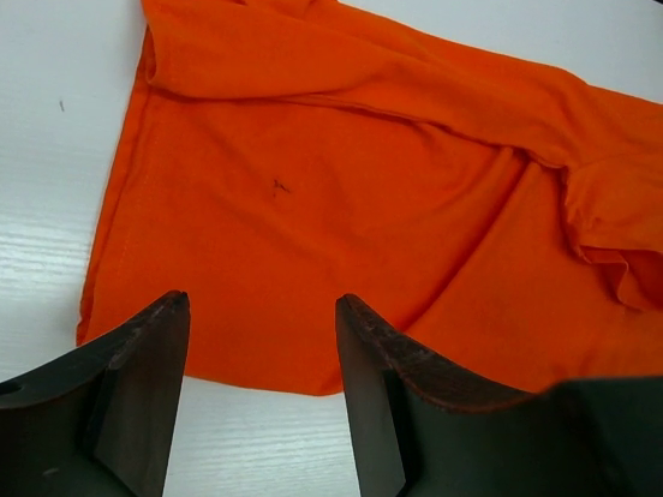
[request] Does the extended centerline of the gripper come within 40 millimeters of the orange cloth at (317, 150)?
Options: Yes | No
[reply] No
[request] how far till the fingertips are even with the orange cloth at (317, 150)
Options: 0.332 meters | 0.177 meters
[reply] 0.177 meters
